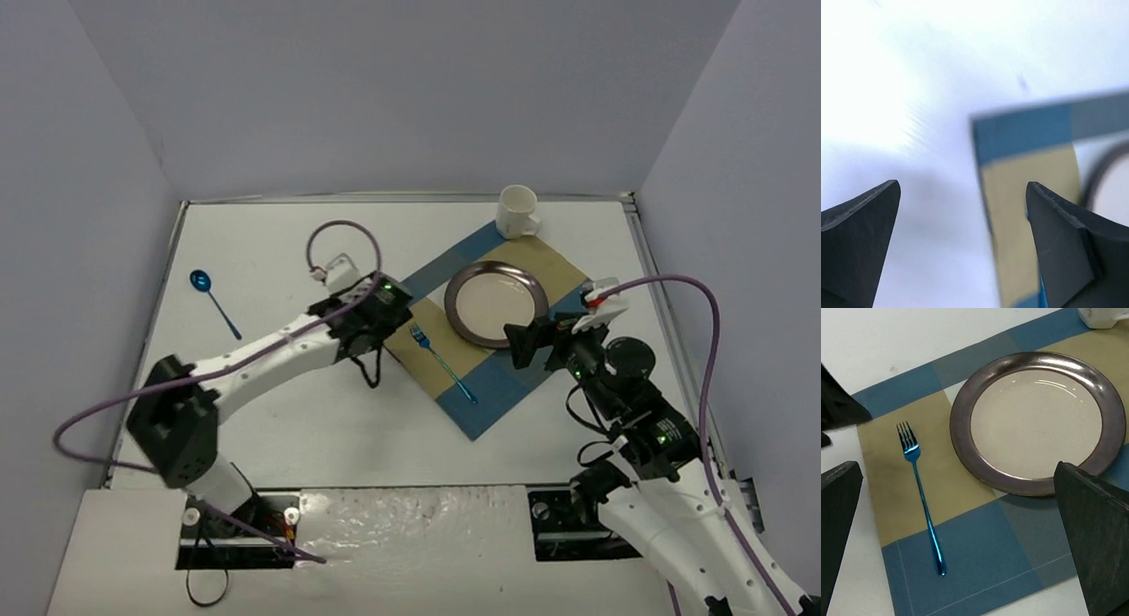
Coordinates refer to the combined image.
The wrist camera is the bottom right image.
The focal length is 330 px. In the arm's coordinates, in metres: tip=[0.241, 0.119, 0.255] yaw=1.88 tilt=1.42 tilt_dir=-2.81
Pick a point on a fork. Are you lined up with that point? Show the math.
Fork: pixel (910, 448)
Where the gripper would land if lowered vertically: (1004, 562)
Offset right in the image ≈ -0.120 m
Offset up in the image ≈ 0.155 m
Image right, in the arm's axes = (cos(yaw), sin(yaw)) = (cos(1.88), sin(1.88)) = (-0.304, 0.953)
Image up, in the arm's axes = (-sin(yaw), cos(yaw)) = (-0.953, -0.304)
Move = offset right × image right + offset up × image up = -0.120 × (-0.304, 0.953) + 0.155 × (-0.953, -0.304) = (-0.111, -0.161) m
New position = tip + move = (0.241, 0.119) + (-0.111, -0.161) = (0.130, -0.042) m
Distance to move = √((-0.111)² + (-0.161)²) = 0.196 m
Lined up (within 0.02 m)? 0.196 ≥ 0.02, so no
